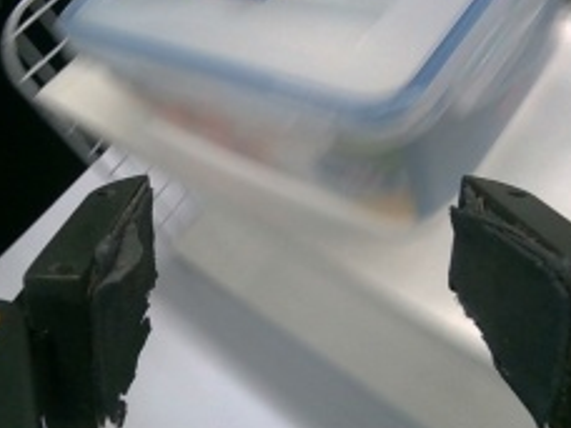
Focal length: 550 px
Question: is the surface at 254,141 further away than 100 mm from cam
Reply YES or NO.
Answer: YES

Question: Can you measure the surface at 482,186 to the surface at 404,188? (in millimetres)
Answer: I get 77 mm.

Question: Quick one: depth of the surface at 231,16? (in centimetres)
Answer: Close to 19.1 cm.

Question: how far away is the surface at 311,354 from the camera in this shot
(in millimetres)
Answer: 402 mm.

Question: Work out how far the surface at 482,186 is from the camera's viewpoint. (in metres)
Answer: Estimated at 0.097 m.

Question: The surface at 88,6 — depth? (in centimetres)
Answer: Somewhere near 23.8 cm.

